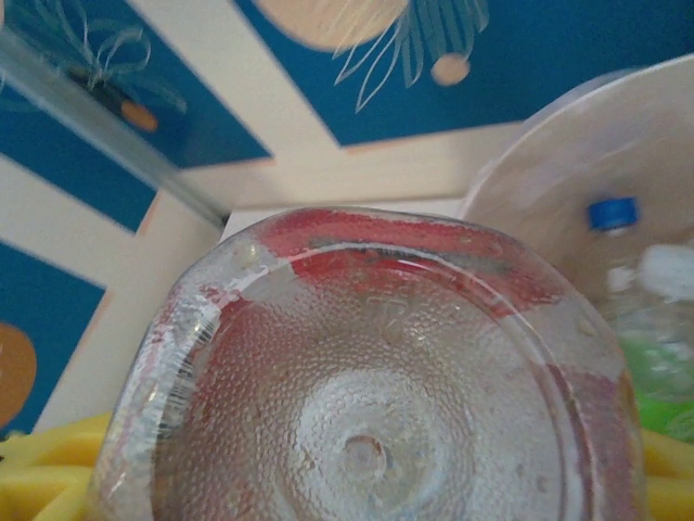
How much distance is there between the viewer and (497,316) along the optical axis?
0.211 feet

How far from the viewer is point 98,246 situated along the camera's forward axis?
2.379ft

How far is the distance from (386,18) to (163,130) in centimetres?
44.9

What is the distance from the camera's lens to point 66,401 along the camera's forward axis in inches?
26.98

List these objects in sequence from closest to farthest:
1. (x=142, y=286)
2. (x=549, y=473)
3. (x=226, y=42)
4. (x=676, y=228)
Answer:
(x=549, y=473) < (x=676, y=228) < (x=226, y=42) < (x=142, y=286)

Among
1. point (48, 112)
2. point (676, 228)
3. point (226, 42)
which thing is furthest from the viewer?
point (48, 112)

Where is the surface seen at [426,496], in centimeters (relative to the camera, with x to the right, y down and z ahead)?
(1.3, 3.6, 6.5)

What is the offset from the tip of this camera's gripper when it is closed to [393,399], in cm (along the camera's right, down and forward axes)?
(0.6, -1.1, -2.5)

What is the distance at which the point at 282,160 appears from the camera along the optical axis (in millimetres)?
677

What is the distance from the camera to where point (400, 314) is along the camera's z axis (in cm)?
6.8

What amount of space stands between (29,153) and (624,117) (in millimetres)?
753

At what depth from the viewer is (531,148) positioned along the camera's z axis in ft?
0.815

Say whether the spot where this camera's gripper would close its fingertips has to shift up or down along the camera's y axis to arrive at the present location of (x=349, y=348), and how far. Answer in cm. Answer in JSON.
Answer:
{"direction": "up", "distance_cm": 1.9}

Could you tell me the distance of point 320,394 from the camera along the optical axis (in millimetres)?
69

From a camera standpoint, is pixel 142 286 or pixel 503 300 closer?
pixel 503 300

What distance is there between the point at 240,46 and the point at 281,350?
1.659 feet

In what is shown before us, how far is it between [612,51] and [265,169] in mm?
506

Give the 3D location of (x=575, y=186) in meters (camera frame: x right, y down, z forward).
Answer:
(0.153, -0.049, 0.282)

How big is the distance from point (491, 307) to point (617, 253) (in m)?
0.282

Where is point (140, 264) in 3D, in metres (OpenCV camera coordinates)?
(-0.380, 0.007, 0.789)

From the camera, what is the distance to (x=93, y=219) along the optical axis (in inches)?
28.26

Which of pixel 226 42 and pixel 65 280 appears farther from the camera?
pixel 65 280

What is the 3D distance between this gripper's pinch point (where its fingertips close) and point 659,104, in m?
0.252

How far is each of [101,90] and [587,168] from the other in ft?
2.216

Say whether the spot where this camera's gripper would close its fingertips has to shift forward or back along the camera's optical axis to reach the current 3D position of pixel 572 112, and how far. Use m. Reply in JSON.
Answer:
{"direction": "forward", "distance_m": 0.146}

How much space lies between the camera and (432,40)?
1.352 feet

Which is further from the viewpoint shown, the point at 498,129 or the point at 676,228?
the point at 498,129
